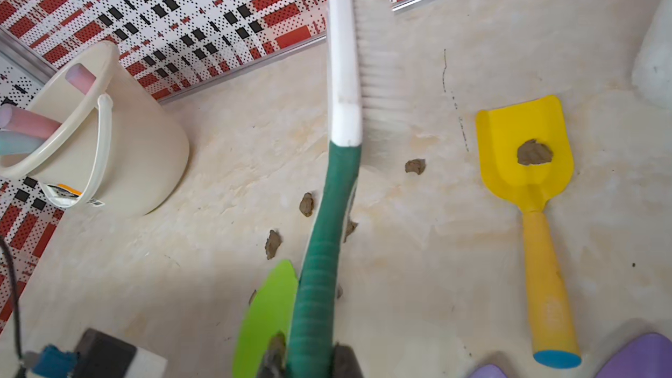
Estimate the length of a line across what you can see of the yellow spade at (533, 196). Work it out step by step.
Physical size ≈ 20.0 cm
Edge pixels: (513, 105), (572, 367)
Size in the image = √((572 − 513)² + (367 − 105)²) = 269 px
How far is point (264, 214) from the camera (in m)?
0.45
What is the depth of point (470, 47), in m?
0.42
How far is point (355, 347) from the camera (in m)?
0.31
